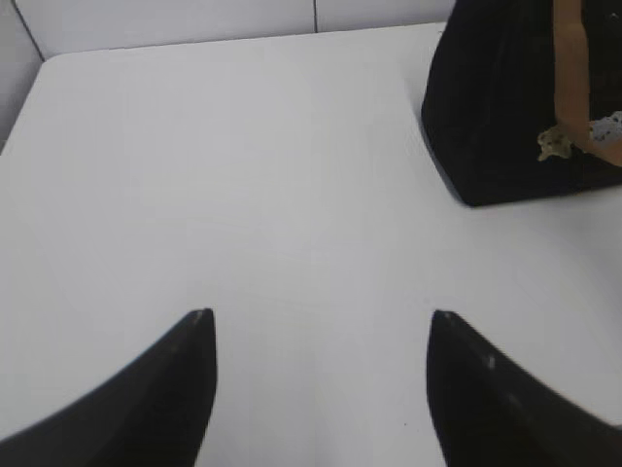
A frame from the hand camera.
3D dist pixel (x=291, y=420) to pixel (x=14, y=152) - 37.8 cm
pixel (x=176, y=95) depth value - 52.7 cm
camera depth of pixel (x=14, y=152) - 46.7 cm
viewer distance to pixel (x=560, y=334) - 32.7 cm
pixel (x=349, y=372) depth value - 31.2 cm
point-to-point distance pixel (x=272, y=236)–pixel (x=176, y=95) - 23.5 cm
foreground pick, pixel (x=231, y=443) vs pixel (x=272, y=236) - pixel (x=231, y=443)
